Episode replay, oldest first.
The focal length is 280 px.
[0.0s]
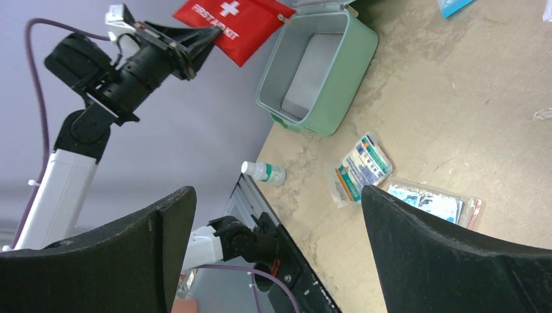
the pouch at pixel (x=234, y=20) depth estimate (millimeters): 474
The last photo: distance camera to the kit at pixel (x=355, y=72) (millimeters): 517
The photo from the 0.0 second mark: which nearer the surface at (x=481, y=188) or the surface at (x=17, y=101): surface at (x=481, y=188)
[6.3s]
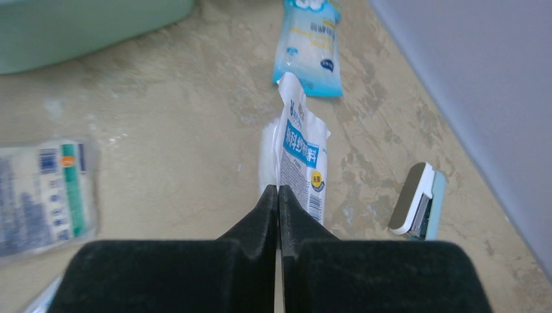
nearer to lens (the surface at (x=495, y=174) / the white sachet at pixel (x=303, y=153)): white sachet at pixel (x=303, y=153)
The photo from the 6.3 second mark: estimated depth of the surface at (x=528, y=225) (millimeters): 436
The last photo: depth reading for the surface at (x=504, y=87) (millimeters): 384
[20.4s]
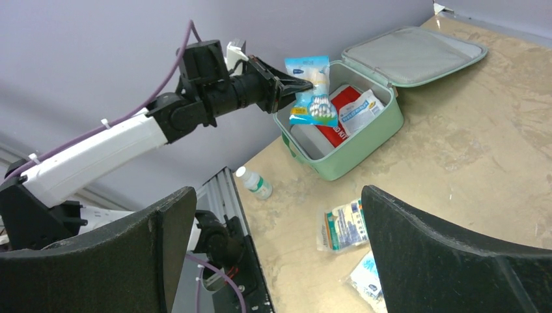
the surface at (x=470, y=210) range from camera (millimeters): 446
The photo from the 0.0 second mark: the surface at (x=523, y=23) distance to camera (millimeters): 337
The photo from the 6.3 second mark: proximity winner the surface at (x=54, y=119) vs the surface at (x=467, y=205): surface at (x=54, y=119)
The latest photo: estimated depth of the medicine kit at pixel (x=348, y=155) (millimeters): 577
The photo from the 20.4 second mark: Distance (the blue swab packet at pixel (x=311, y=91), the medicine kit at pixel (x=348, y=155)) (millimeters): 151
